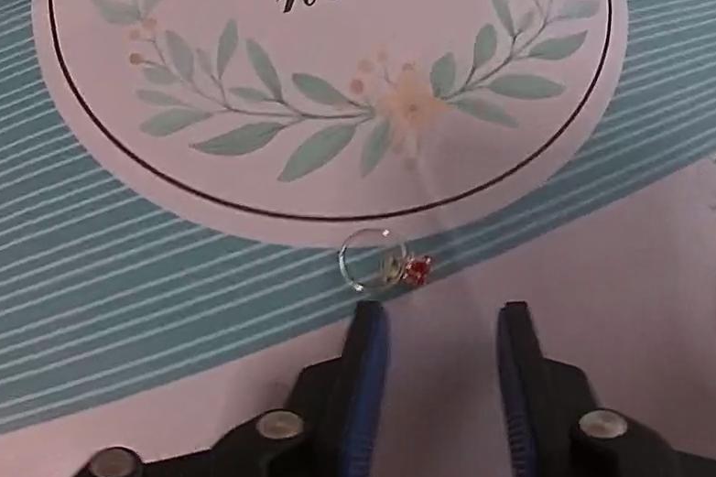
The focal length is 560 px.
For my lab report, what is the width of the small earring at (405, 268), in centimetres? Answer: It measures about 1.9 centimetres.
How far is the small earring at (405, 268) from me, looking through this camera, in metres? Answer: 0.137 metres from the camera.
